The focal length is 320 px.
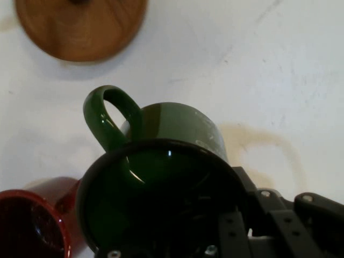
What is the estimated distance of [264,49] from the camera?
333 mm

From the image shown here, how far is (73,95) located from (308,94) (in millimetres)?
252

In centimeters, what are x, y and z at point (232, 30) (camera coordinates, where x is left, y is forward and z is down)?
(-6.2, 33.7, -10.1)

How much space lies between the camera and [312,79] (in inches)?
12.85

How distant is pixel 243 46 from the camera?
0.336 m

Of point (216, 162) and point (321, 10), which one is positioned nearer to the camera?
point (216, 162)

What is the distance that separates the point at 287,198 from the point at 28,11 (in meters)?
0.339

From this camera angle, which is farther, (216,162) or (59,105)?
(59,105)

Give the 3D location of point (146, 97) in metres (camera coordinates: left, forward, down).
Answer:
(0.028, 0.357, -0.034)

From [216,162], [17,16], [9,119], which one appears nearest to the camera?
[216,162]

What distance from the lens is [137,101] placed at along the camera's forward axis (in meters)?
0.359

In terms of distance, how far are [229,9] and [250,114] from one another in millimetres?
111

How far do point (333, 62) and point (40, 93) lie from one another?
316mm

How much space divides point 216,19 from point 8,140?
0.904 ft

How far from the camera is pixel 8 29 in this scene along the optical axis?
0.379 meters

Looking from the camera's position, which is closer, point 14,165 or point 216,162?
point 216,162

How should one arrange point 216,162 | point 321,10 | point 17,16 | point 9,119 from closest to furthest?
point 216,162, point 321,10, point 17,16, point 9,119

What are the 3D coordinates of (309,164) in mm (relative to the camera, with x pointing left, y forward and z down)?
(-139, 332, 36)

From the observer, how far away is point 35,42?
0.356 meters

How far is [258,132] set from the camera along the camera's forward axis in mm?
338

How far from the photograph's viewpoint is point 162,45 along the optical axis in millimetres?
350

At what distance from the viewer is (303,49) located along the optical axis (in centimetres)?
32.6

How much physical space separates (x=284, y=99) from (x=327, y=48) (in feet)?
0.209
